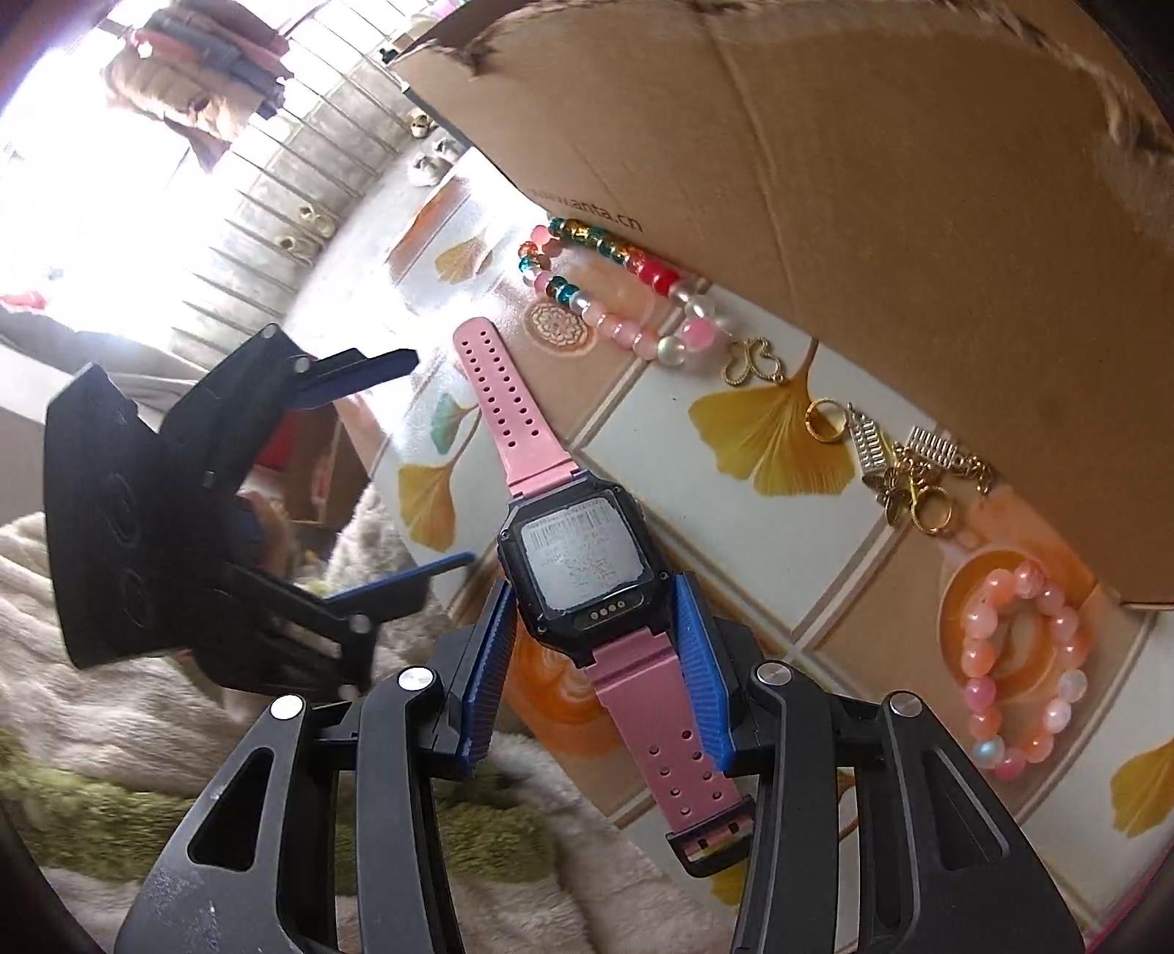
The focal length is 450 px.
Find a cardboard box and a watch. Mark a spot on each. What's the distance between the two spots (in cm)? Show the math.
Cardboard box: pixel (902, 160), depth ≈ 3.2 cm
Watch: pixel (588, 574), depth ≈ 11.2 cm
Offset across the image ≈ 6.9 cm
Depth offset = 11.2 - 3.2 = 8.0 cm
Distance = √(offset across the image² + depth offset²) = √(6.9² + 8.0²) = 10.6 cm
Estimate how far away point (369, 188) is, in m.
1.681
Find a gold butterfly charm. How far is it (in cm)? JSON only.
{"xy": [752, 356], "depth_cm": 12.5}
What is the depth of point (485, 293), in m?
0.198
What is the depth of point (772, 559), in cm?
11.1
